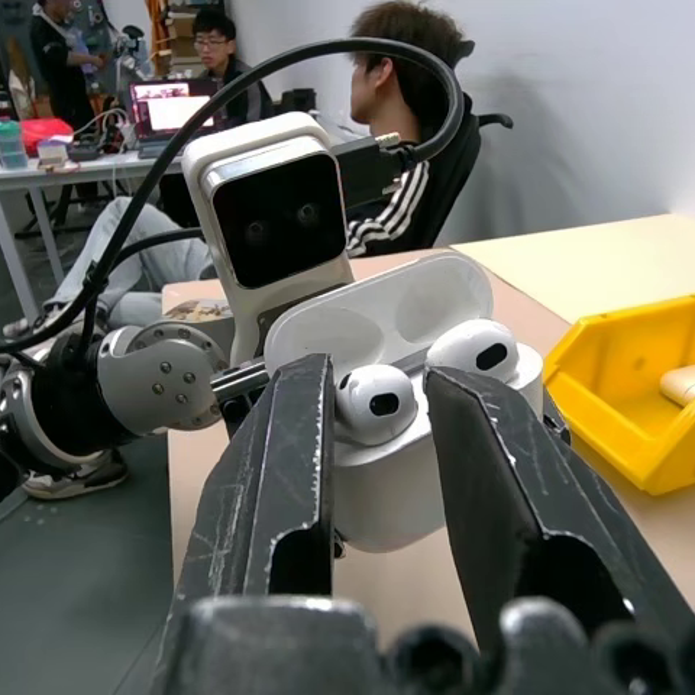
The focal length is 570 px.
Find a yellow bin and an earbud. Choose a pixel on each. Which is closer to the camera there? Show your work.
Yellow bin: at (604, 369), depth ≈ 40.8 cm
Earbud: at (375, 401), depth ≈ 11.1 cm
Depths: 11.1 < 40.8
Closer: earbud
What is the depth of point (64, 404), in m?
0.282
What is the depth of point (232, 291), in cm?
19.2
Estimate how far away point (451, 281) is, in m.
0.133
